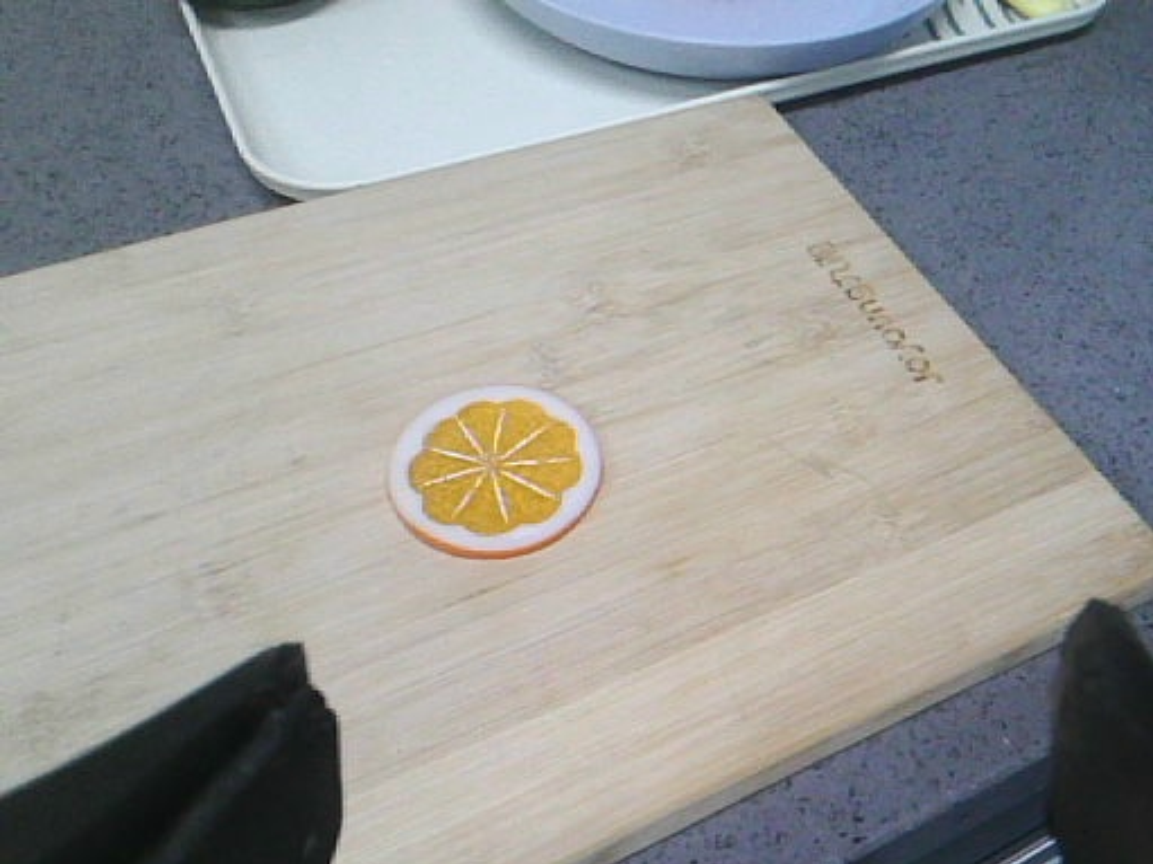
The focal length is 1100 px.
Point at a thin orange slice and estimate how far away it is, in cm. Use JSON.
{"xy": [499, 463], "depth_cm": 30.5}
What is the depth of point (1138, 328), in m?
0.379
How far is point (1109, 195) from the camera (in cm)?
42.3
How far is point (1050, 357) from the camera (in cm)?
36.8
